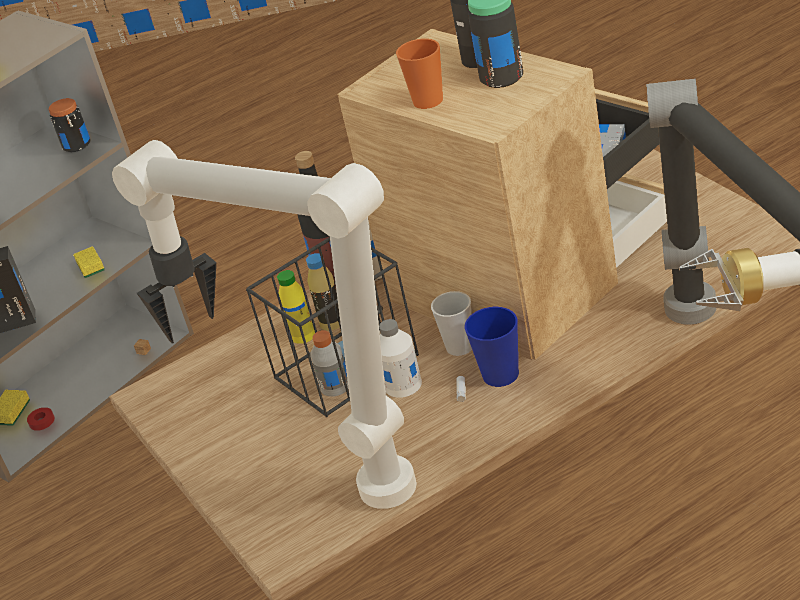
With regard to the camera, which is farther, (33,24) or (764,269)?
(33,24)

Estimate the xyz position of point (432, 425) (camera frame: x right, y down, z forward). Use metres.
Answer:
(0.053, 0.204, 2.362)

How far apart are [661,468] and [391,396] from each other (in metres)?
1.107

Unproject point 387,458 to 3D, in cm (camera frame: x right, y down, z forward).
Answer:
(-1.9, 23.9, 219.7)

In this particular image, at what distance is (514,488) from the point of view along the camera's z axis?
11.056 feet

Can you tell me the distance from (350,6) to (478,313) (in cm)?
336.1

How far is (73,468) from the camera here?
3.720m

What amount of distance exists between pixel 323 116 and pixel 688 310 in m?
2.677

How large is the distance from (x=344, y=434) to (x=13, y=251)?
1973 mm

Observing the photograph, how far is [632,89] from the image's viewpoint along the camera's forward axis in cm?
467.3

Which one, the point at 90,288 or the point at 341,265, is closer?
the point at 341,265

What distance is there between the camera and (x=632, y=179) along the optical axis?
2.664m

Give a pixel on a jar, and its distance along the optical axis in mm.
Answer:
[495, 42], 2260 mm

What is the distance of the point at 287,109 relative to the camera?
499.7 cm

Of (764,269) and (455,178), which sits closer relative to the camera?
(764,269)

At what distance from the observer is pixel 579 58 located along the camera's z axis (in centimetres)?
489.6

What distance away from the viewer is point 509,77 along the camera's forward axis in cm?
230.0

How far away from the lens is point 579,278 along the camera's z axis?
2.467 m
